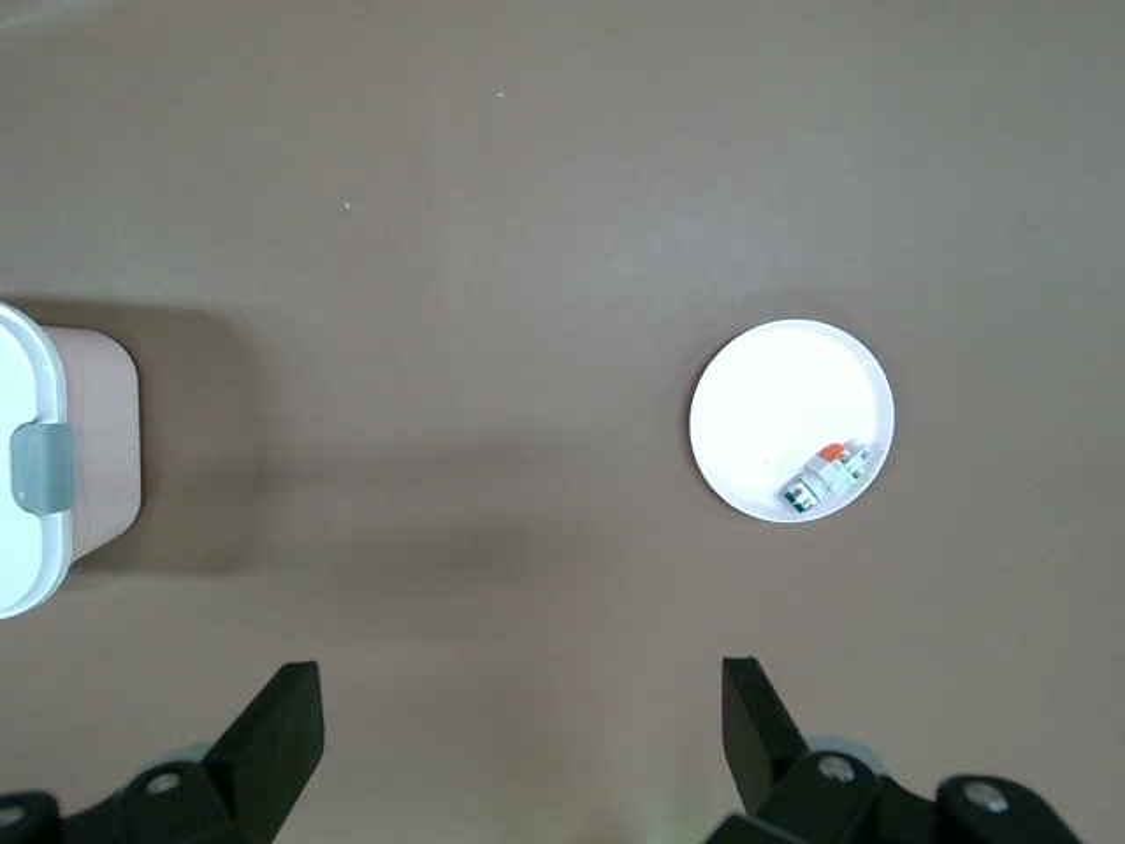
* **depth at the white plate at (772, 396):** 25 inches
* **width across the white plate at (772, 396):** 7 inches
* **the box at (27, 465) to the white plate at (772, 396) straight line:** 23 inches
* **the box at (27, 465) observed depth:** 19 inches
